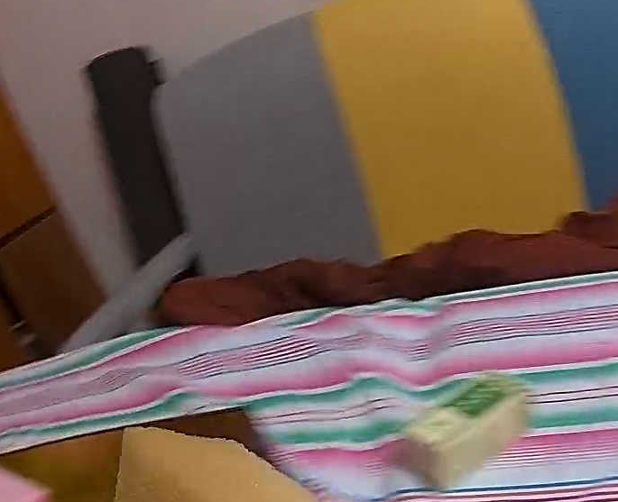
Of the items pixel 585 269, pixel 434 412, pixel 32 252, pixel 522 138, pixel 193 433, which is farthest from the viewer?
pixel 32 252

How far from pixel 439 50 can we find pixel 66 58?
0.949 meters

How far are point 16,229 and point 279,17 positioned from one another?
0.828 metres

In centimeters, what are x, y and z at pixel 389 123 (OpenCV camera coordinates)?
(14.1, -23.2, 96.3)

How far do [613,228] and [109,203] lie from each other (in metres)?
1.280

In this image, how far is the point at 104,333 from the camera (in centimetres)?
80.2

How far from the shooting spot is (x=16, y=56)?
1.343m

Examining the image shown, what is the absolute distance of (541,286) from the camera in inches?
17.52

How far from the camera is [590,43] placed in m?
0.836

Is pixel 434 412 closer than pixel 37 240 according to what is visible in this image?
Yes

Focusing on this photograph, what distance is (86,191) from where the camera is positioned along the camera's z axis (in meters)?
1.479

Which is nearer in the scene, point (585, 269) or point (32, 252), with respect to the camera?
point (585, 269)

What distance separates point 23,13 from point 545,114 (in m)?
1.284

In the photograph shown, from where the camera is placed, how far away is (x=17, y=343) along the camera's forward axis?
47.17 inches

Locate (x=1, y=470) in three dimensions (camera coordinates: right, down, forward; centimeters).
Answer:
(-22.3, 14.7, 33.2)

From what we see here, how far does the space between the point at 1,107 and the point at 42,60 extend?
0.177 meters

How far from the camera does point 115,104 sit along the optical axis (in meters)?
1.214

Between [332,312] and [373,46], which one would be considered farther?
[373,46]

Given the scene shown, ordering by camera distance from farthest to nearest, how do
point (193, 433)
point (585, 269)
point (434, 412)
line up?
point (585, 269) → point (193, 433) → point (434, 412)

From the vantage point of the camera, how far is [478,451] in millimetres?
261

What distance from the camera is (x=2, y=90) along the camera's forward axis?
1.377 meters

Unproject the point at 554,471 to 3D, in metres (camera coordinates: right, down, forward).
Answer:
(0.128, 0.103, 0.248)

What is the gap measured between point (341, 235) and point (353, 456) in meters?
0.734
